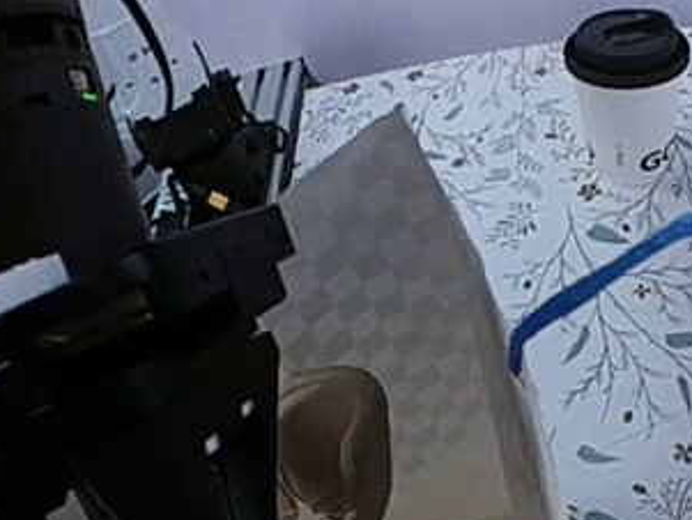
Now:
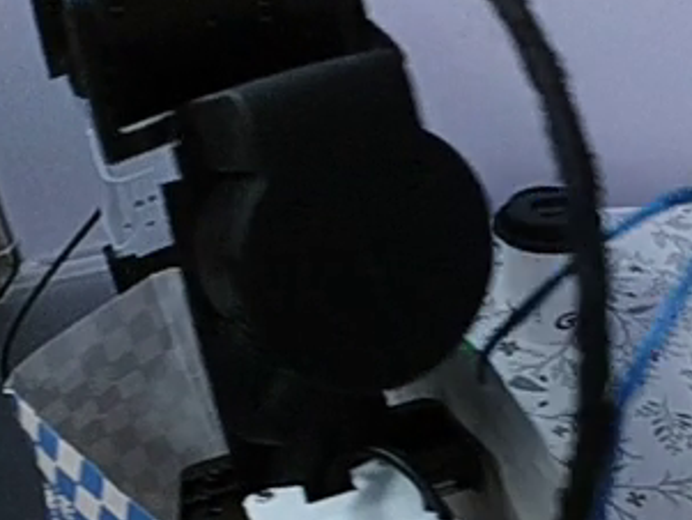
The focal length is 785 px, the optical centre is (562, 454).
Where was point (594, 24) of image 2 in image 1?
out of view
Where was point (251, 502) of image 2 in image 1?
hidden
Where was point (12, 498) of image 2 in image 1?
hidden
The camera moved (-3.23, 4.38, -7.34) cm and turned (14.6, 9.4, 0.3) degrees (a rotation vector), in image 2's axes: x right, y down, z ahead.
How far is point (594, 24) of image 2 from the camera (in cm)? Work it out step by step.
Same point in image 1: out of view, so can't triangulate
Depth ≈ 75.9 cm
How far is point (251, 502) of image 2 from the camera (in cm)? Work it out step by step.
Same point in image 1: hidden, so can't triangulate
Depth ≈ 22.2 cm
